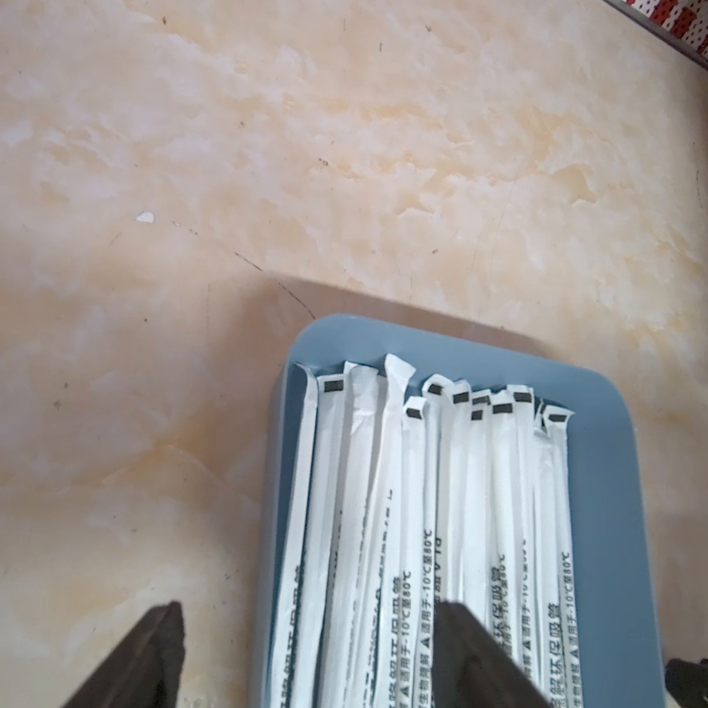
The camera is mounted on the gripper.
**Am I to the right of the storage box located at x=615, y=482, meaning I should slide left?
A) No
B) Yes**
A

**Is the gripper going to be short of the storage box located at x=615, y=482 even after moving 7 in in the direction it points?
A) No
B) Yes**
A

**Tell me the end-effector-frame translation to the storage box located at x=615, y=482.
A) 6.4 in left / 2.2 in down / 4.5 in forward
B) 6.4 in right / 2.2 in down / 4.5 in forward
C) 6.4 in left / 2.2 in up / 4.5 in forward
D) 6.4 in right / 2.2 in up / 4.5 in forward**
B

